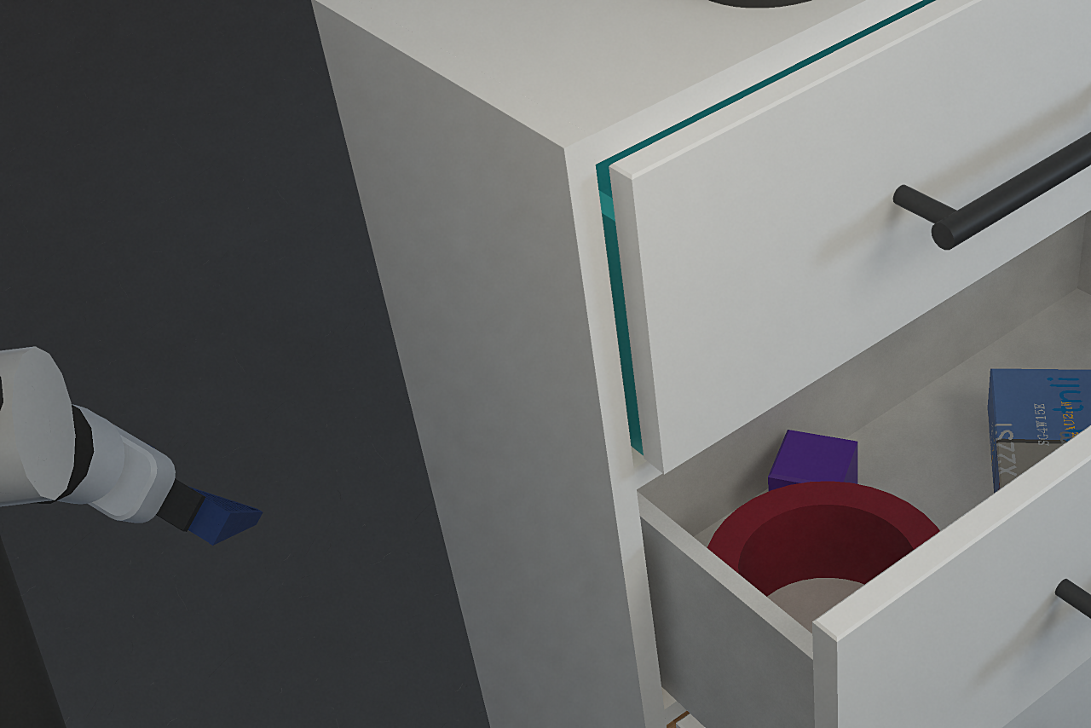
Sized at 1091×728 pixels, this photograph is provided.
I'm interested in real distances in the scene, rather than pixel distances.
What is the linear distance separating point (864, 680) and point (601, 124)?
0.22 metres

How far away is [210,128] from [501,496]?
121.1 centimetres

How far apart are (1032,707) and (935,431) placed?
0.21m

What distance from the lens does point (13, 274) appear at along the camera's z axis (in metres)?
1.56

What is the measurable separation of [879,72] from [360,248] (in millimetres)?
1044

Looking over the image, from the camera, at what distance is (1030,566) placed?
1.842ft

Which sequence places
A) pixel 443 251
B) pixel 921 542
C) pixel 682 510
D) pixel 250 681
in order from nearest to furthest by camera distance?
pixel 443 251 < pixel 921 542 < pixel 682 510 < pixel 250 681

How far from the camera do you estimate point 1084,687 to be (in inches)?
35.20

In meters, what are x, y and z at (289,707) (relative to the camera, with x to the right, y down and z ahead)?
(-0.184, 0.246, 1.063)

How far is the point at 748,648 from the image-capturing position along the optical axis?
0.56 m

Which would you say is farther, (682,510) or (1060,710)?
(1060,710)

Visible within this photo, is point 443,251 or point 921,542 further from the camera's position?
point 921,542

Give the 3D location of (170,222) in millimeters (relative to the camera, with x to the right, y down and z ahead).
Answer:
(-406, -153, 1604)

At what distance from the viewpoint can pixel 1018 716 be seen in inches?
33.65

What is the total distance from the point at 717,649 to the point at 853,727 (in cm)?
7.1

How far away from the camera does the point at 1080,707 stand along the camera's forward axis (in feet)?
2.97

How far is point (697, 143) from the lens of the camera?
0.48m

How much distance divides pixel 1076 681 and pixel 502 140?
574mm

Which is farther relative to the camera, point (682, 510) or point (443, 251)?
point (682, 510)

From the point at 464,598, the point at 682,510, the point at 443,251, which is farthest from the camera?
the point at 464,598

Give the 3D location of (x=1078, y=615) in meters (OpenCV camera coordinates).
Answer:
(0.220, 0.103, 0.610)

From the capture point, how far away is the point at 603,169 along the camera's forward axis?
2.295 feet

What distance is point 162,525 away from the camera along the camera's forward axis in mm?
1230
